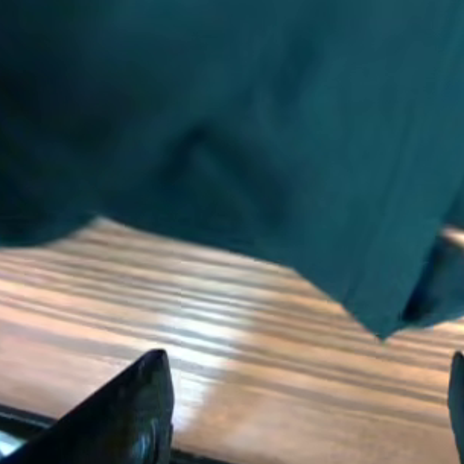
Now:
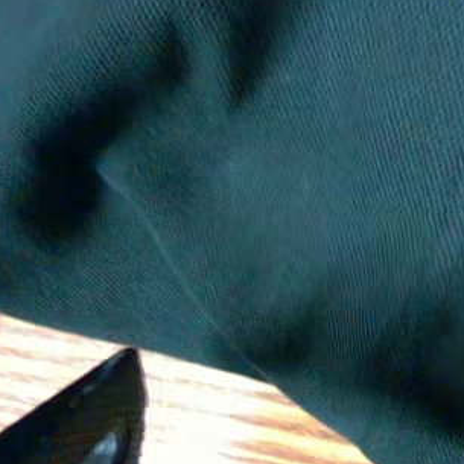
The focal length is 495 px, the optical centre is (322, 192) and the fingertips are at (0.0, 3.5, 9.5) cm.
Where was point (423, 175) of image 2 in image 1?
[378, 170]
